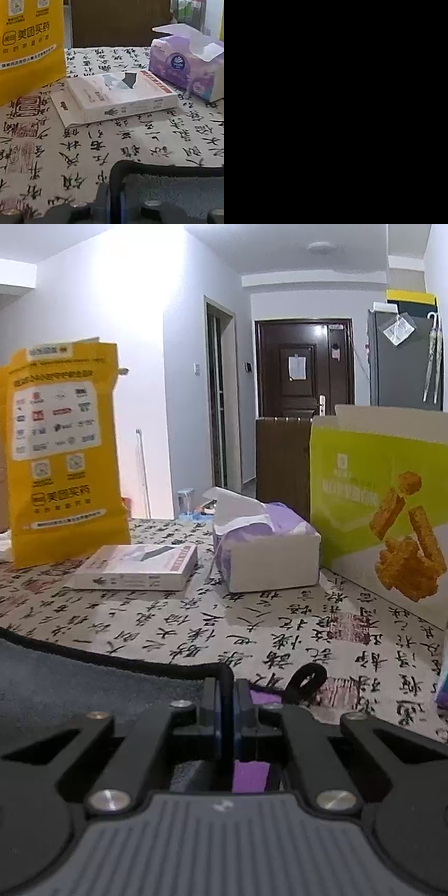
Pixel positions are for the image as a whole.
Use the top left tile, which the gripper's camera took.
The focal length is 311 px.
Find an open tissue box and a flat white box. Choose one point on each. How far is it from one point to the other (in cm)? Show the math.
Open tissue box: at (196, 65), depth ≈ 43.1 cm
Flat white box: at (113, 97), depth ≈ 40.0 cm
Difference across the image ≈ 12.7 cm
Depth difference = 43.1 - 40.0 = 3.1 cm
Distance = √(difference across the image² + depth difference²) = √(12.7² + 3.1²) = 13.1 cm
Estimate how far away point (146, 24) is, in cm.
117.3
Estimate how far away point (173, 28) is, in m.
0.445
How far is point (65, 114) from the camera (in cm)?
39.4
